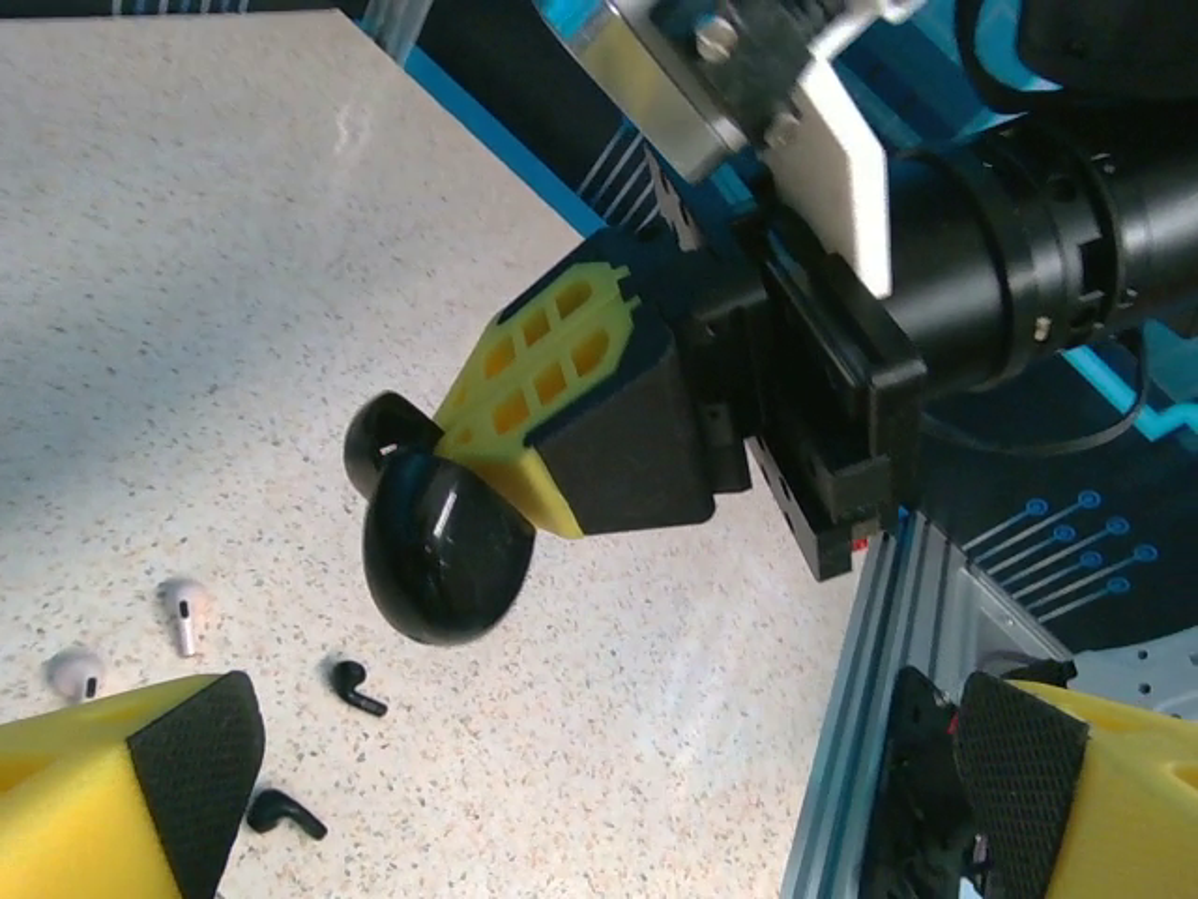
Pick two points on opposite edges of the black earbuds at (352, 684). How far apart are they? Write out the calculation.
Physical span ≈ 2.9 cm
Edges: (339, 662), (370, 715)
Span in the image = √((370 - 339)² + (715 - 662)²) = 61 px
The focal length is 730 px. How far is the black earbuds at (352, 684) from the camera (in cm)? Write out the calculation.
Depth = focal length · physical span / span in the image = 730 · 2.9 / 61 = 34.7 cm
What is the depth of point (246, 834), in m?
0.286
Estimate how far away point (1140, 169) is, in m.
0.149
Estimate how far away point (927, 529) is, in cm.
73.4
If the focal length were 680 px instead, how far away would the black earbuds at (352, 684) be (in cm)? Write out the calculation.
Depth = focal length · physical span / span in the image = 680 · 2.9 / 61 = 32.3 cm
